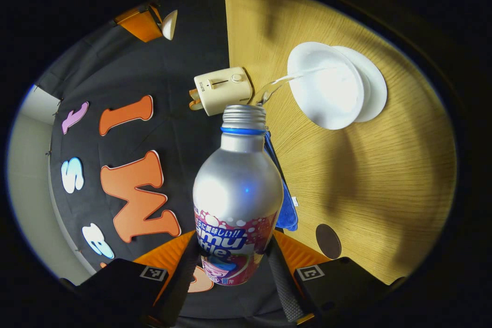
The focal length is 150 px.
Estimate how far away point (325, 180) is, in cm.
18.2
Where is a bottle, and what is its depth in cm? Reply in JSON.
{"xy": [238, 190], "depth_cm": 8.0}
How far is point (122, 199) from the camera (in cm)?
48.5
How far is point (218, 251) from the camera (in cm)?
9.5
